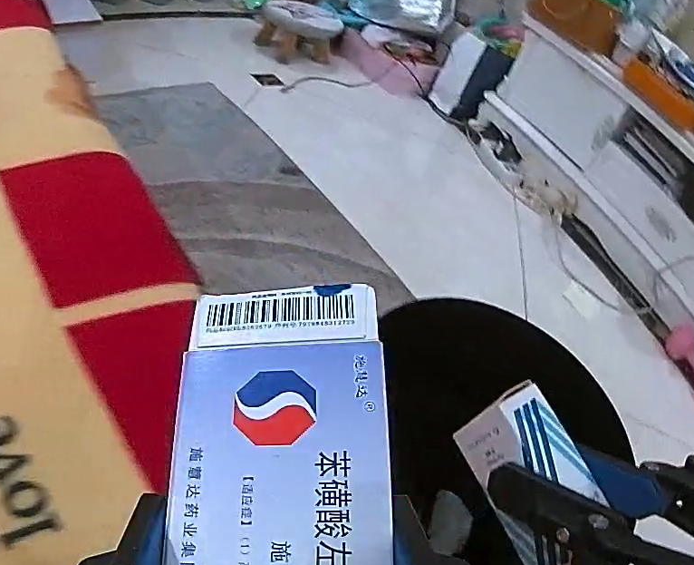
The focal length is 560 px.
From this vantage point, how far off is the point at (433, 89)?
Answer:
That's 1901 millimeters.
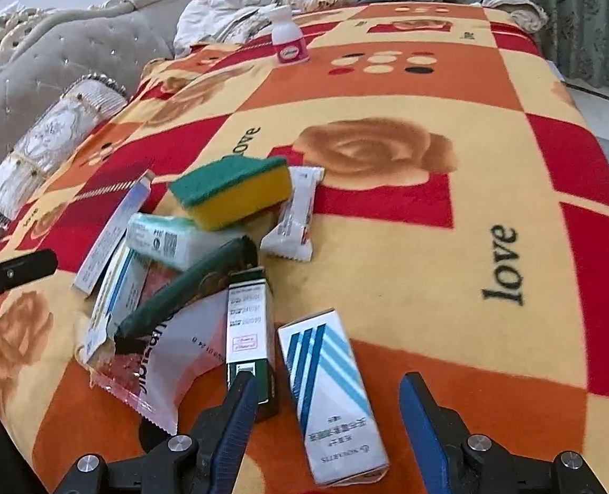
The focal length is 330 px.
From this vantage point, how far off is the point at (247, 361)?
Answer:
That's 142 millimeters.
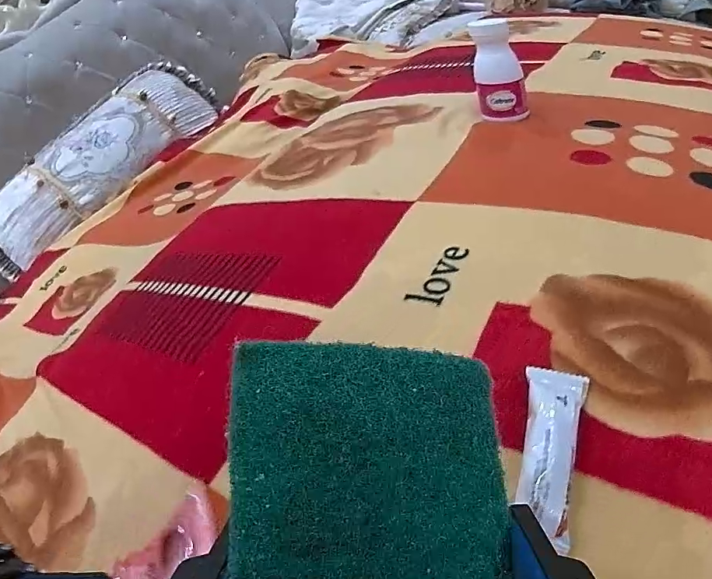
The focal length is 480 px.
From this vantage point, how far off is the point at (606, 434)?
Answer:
That's 188 millimeters.
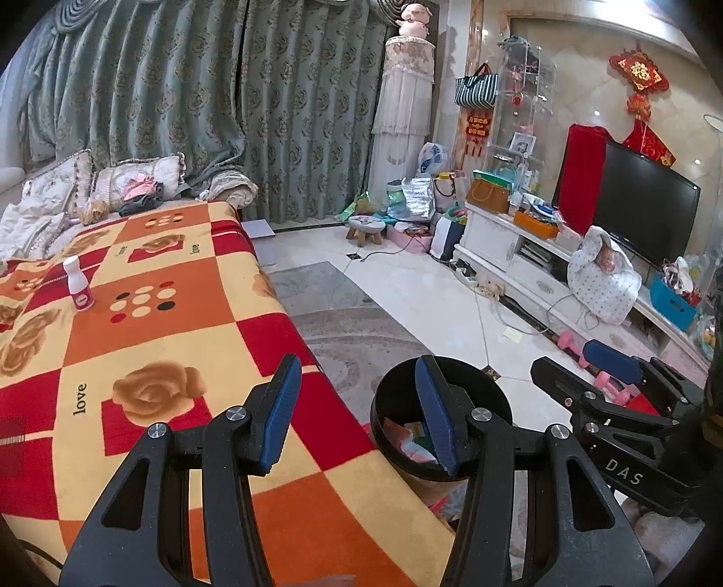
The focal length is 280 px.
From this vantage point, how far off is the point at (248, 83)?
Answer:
That's 1442 millimeters.
